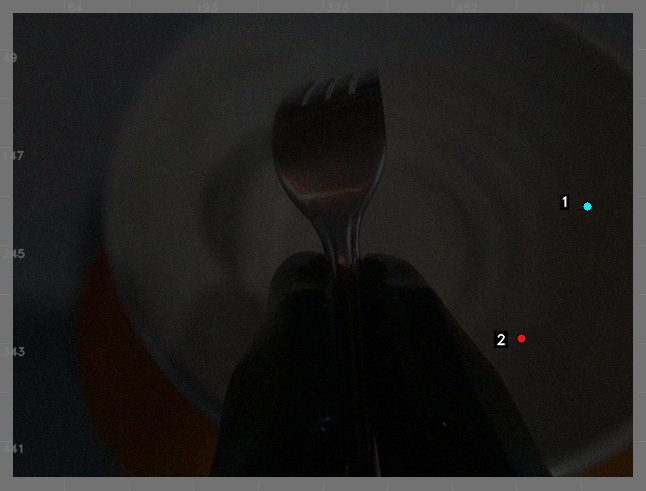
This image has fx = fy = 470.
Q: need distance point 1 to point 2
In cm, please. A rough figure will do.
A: 4 cm
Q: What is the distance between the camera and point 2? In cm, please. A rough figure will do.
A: 14 cm
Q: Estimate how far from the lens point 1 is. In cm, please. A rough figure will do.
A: 14 cm
